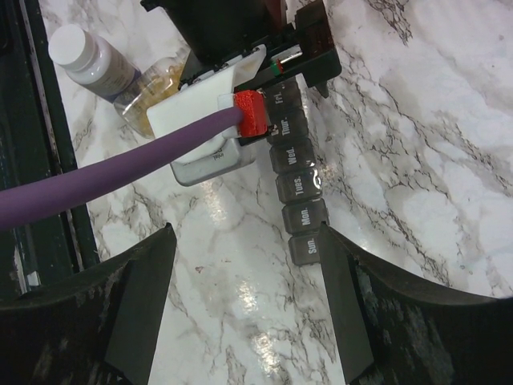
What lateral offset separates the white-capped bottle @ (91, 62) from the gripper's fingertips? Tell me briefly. 0.14 meters left, approximately.
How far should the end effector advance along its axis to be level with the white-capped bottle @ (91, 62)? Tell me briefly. Approximately 0.19 meters.
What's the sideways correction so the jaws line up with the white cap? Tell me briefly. 0.16 meters left to line up with the white cap.
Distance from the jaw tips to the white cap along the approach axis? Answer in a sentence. That'd be 0.20 meters.
